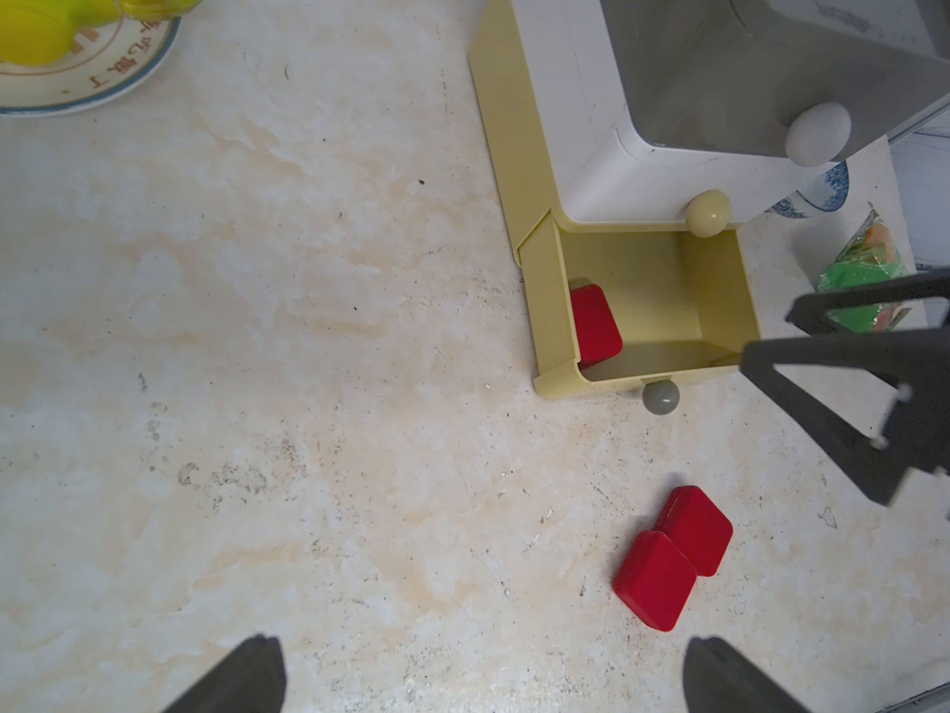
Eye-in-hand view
[INFO] pre-approach end effector alignment for the white knob at pixel <817, 136>: right by 7.3 inches, then up by 3.9 inches
[INFO] camera-to-red box at pixel <692, 521> distance: 14.1 inches
[INFO] left or right from the gripper to the red box at pixel <692, 521>: right
